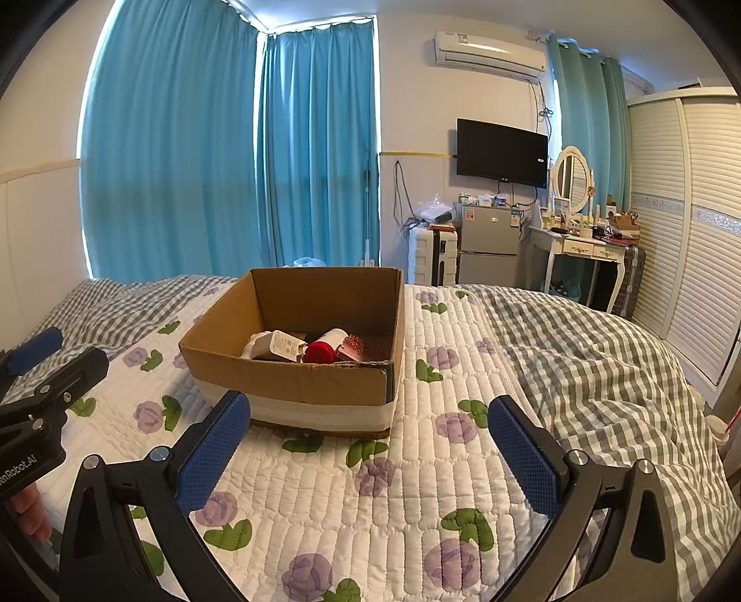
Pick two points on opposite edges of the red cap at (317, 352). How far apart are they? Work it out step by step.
Actual size ≈ 3.5 cm
Opposite edges: (304, 352), (335, 352)
Size in pixels = 335 - 304 = 31 px
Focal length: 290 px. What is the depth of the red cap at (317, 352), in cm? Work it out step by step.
Distance from the camera = focal length * actual size / size in pixels = 290 * 3.5 / 31 = 32.7 cm
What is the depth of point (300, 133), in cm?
187.9
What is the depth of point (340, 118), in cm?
181.4
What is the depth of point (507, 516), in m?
0.160
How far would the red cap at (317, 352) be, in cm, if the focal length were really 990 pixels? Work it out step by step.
Distance from the camera = focal length * actual size / size in pixels = 990 * 3.5 / 31 = 111.8 cm
